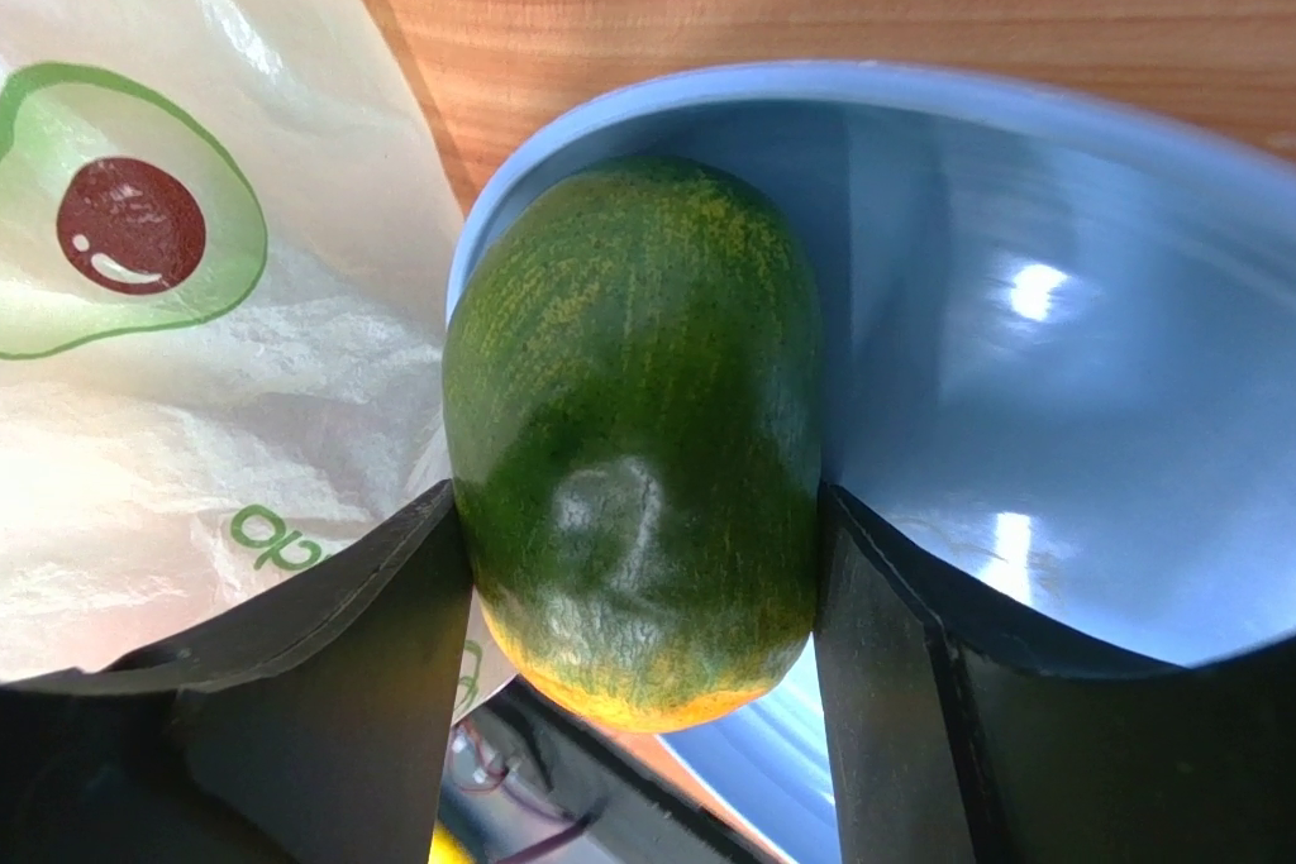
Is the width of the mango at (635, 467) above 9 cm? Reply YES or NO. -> NO
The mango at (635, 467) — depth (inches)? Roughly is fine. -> About 4 in
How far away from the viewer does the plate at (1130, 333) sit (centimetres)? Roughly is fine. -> About 10 cm
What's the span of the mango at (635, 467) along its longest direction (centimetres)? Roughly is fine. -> About 9 cm
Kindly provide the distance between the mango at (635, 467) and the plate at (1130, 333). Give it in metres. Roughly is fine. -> About 0.06 m
